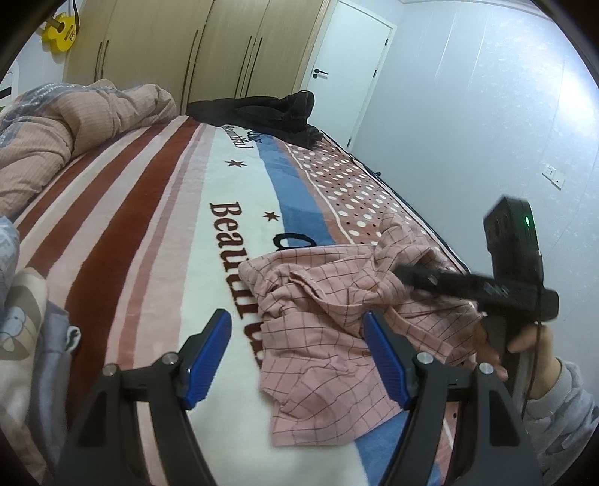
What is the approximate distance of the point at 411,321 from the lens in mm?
208

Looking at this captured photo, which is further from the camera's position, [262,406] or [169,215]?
[169,215]

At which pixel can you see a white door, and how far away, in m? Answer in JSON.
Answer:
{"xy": [344, 64], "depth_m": 1.884}

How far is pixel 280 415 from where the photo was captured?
0.478 feet

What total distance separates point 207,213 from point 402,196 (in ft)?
6.85

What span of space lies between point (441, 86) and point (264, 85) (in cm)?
156.3

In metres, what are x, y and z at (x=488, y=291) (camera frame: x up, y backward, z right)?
(-0.028, -0.123, 0.139)

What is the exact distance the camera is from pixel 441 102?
54.86 inches

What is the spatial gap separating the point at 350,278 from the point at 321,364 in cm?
9.4

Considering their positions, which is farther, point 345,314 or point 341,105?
point 341,105

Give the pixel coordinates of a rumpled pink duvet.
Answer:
[64,135]

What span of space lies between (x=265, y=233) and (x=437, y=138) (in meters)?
1.97

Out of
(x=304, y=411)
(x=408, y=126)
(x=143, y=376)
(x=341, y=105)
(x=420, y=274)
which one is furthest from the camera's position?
(x=341, y=105)

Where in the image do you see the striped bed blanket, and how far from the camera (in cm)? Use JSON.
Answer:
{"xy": [157, 239], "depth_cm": 26.9}

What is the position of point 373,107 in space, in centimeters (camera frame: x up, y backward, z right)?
(173.1, -223.1, 90.4)

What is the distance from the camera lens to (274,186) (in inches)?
17.94

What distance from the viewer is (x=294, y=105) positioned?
707 mm

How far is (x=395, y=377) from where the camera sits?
0.236 feet

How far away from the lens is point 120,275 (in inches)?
8.13

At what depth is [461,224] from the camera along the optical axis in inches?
56.46
